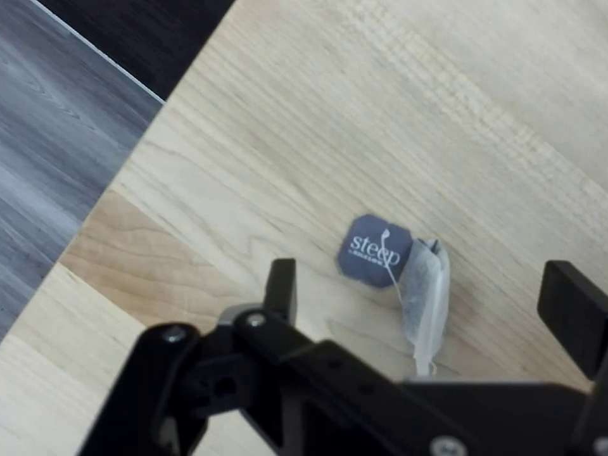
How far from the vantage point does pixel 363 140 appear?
0.187m

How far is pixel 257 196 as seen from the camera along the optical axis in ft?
0.643

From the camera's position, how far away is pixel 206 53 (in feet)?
0.617

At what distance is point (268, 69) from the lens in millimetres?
186

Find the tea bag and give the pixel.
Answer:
[429, 291]

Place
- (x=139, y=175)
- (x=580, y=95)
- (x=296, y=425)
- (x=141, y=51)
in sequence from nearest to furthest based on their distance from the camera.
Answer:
(x=296, y=425) < (x=580, y=95) < (x=139, y=175) < (x=141, y=51)

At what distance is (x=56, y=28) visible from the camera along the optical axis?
1.042 meters

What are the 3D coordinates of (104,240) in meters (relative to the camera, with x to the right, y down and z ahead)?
(-0.086, 0.005, 0.207)

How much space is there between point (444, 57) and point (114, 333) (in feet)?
0.603

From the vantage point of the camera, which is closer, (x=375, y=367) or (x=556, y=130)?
(x=556, y=130)

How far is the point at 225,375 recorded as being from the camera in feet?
0.372

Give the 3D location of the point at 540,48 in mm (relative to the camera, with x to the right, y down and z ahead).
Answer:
(91, -69, 173)

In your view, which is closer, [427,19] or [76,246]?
[427,19]

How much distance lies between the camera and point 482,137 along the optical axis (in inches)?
7.15

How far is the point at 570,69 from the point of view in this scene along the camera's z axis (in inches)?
6.83

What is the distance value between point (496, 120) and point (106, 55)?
105.1 cm

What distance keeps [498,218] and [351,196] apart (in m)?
0.061

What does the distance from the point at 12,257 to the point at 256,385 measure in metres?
1.244
